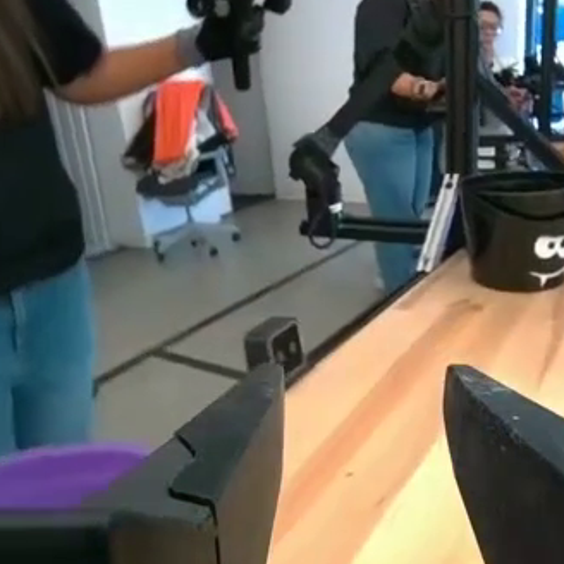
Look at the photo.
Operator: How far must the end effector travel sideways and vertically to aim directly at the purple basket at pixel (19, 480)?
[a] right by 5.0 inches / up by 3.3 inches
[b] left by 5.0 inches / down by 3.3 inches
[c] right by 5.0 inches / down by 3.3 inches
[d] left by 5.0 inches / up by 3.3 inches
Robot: [b] left by 5.0 inches / down by 3.3 inches
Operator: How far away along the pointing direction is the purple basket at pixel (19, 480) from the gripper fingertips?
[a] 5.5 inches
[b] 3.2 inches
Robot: [b] 3.2 inches
